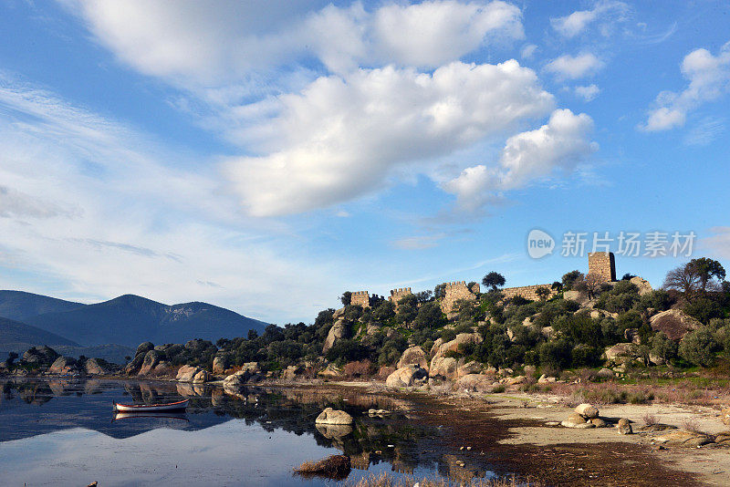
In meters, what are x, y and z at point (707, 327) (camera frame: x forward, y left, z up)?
(52.09, -40.05, -9.87)

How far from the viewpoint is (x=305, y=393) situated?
68938 millimetres

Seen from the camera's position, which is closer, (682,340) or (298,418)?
(298,418)

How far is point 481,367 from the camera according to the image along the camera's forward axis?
68.5 meters

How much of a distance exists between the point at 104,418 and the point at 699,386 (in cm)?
5811

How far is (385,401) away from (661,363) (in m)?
32.2

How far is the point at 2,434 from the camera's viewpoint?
34000 millimetres

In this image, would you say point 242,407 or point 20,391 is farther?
point 20,391

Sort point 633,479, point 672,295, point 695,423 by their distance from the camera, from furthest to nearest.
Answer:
point 672,295, point 695,423, point 633,479

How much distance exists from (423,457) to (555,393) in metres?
30.1

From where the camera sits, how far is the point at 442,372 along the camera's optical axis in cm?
7250

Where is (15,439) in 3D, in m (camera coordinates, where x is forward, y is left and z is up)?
(32.22, 25.23, -14.15)

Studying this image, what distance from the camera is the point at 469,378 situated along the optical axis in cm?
6425

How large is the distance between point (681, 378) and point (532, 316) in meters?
32.8

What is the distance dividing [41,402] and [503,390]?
58.9 meters

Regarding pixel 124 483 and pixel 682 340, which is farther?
pixel 682 340

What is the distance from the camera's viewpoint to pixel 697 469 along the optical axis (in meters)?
18.3

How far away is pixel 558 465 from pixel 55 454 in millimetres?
28654

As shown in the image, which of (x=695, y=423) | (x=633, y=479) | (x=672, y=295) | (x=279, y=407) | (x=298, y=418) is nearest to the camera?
(x=633, y=479)

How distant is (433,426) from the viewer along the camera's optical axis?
33.8m

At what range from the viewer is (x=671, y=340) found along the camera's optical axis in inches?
2096

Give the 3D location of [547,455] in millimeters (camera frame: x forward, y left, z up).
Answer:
(22312, -9160, -10622)

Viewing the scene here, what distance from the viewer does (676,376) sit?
156 ft
